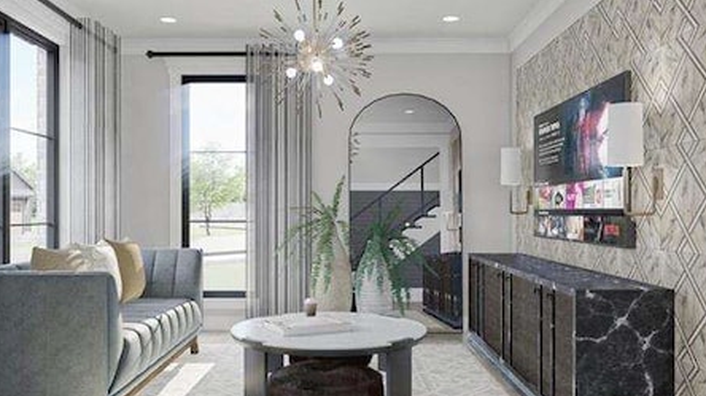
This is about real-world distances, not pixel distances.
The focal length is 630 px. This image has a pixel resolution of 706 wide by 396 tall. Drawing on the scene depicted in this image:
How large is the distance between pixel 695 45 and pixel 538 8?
7.40 feet

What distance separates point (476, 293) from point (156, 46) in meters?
3.56

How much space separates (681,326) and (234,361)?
305cm

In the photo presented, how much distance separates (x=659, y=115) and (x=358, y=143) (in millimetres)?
3057

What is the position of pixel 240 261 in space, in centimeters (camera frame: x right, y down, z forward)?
(-105, 60, 587)

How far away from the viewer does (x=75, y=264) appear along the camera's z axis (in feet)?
11.9

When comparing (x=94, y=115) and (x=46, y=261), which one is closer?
(x=46, y=261)

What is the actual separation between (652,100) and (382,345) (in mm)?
1830

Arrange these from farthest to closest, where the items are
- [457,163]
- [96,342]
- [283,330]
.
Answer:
1. [457,163]
2. [283,330]
3. [96,342]

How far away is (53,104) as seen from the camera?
4856 mm

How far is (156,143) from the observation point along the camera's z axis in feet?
19.0

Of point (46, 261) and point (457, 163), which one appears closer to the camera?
point (46, 261)

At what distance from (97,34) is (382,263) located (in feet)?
10.1

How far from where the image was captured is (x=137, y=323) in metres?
3.51

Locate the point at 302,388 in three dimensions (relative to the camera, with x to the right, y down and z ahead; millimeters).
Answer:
(-255, 967, 3169)

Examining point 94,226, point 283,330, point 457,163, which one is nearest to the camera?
point 283,330

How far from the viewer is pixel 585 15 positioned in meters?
4.08

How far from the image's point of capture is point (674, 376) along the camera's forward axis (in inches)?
113

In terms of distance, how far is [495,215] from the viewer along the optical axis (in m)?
5.80

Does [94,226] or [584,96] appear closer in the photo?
[584,96]

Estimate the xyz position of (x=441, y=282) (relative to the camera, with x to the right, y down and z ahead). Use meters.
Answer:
(0.81, 0.78, 5.84)

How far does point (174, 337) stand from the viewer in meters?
4.05

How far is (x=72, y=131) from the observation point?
4.83 m
